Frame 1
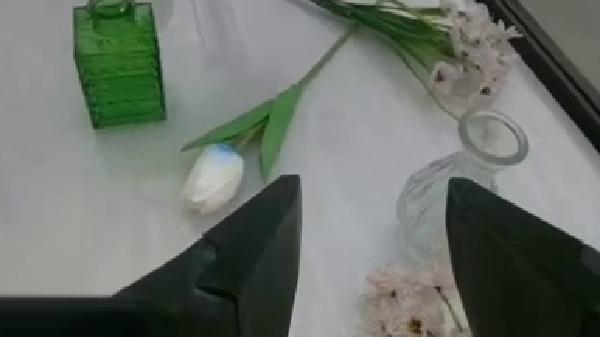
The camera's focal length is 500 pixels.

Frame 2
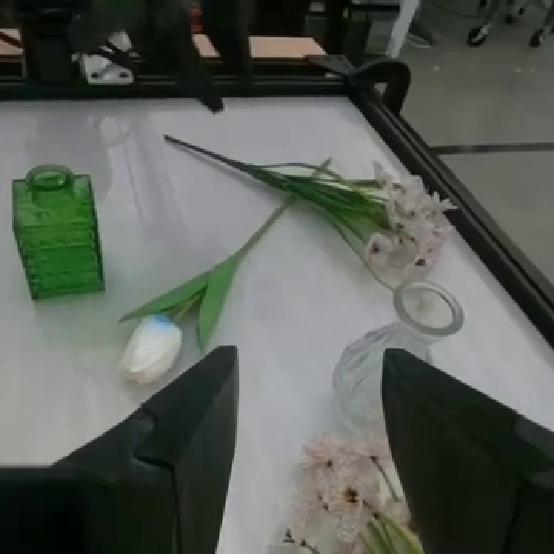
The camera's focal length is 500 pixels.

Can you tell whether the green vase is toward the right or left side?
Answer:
left
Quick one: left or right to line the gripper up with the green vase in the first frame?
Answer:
left
